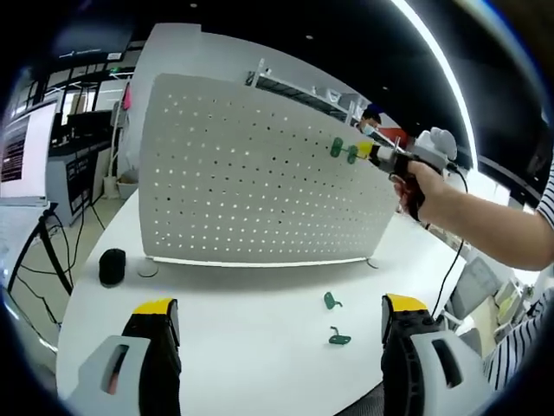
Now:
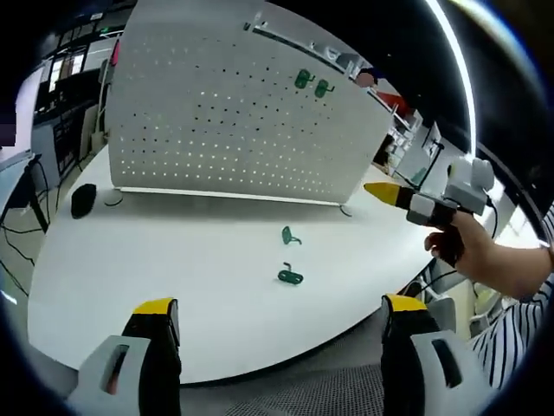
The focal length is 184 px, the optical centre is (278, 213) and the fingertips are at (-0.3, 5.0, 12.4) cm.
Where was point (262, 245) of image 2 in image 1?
[306, 313]
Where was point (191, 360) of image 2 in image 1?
out of view
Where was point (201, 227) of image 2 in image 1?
[245, 301]
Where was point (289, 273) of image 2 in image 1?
[339, 336]
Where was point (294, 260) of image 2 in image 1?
[339, 323]
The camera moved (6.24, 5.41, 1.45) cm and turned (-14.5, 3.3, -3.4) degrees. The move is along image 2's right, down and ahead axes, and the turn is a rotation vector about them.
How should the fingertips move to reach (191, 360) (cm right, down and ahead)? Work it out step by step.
In image 1: out of view, so can't triangulate
Estimated depth ≈ 15.5 cm
Right of the camera ≈ -10.9 cm
Down from the camera ≈ 18.5 cm
From the fingertips = (right, down, depth) - fingertips = (-10.9, 18.5, 15.5) - (-0.3, 5.0, 12.4) = (-10.6, 13.5, 3.1) cm
Would closing now pinch that exact spot? no
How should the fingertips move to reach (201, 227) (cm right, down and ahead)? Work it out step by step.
In image 1: (245, 301)
Lens distortion: too large to triangulate
Estimated depth ≈ 33.8 cm
Right of the camera ≈ -15.1 cm
Down from the camera ≈ 2.7 cm
From the fingertips = (right, down, depth) - fingertips = (-15.1, 2.7, 33.8) - (-0.3, 5.0, 12.4) = (-14.8, -2.3, 21.4) cm
Would closing now pinch that exact spot? no
